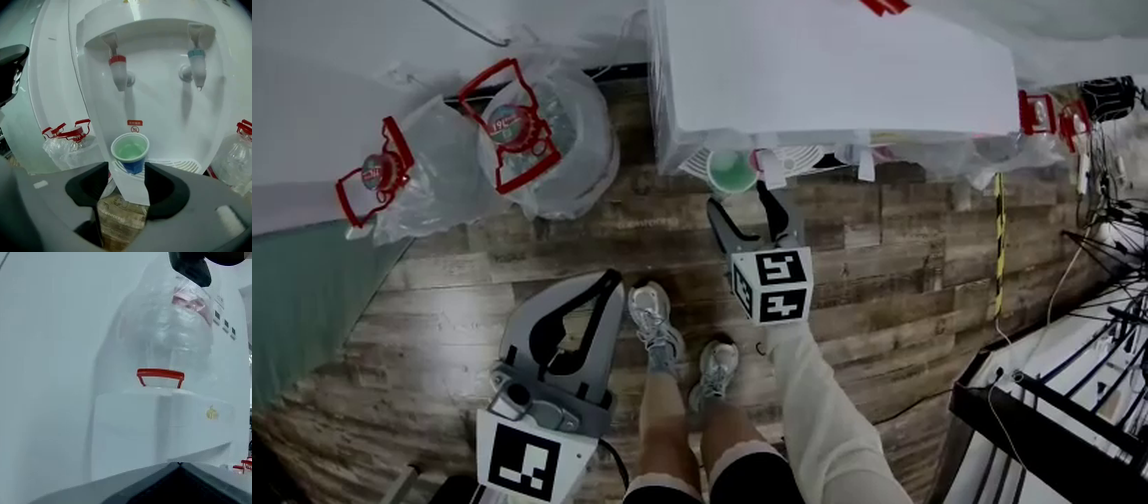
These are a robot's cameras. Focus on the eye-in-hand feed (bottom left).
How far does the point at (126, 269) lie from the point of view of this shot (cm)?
52.1 cm
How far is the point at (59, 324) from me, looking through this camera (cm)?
41.6 cm
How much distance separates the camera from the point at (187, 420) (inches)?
9.4 in
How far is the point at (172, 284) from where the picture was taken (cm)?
33.8 cm
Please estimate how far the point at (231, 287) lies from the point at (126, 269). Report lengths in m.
1.161 m
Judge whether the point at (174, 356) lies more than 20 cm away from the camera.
yes
